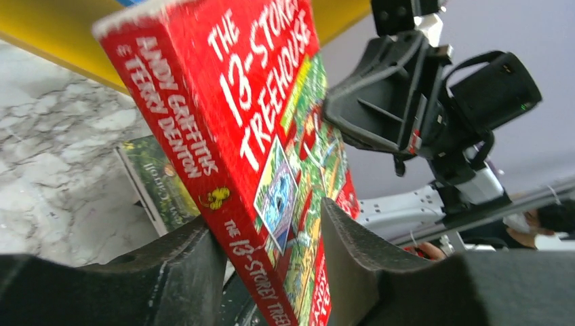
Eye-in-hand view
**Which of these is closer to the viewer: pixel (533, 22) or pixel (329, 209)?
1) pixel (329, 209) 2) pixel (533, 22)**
1

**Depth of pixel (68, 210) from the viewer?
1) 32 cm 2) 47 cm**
1

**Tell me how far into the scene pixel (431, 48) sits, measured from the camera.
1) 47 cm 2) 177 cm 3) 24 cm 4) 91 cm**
3

